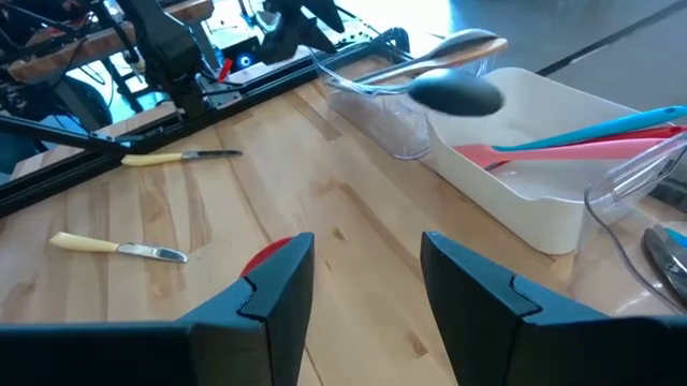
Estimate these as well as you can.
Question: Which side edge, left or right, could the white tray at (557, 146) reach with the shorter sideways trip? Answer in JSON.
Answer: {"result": "right"}

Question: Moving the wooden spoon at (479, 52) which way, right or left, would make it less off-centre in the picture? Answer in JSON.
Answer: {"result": "left"}

